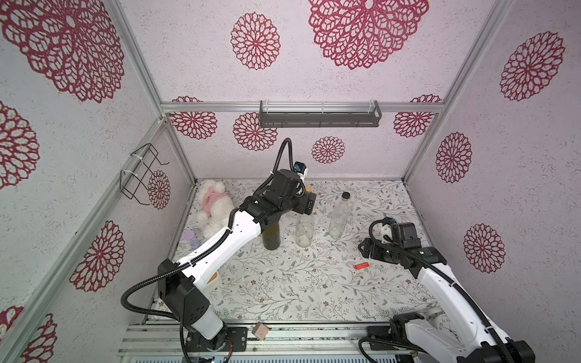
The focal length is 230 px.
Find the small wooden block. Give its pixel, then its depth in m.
(260, 331), 0.754 m
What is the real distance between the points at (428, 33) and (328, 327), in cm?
106.7
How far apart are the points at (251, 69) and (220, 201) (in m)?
0.553
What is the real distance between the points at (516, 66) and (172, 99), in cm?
118.9
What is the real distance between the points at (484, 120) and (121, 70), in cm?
124.8
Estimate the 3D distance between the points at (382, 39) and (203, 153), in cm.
90.1
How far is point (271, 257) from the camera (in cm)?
94.9
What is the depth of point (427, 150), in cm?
109.7
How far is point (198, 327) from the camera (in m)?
0.554
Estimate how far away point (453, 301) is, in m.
0.468
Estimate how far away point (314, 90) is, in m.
0.911
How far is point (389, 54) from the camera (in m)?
0.815
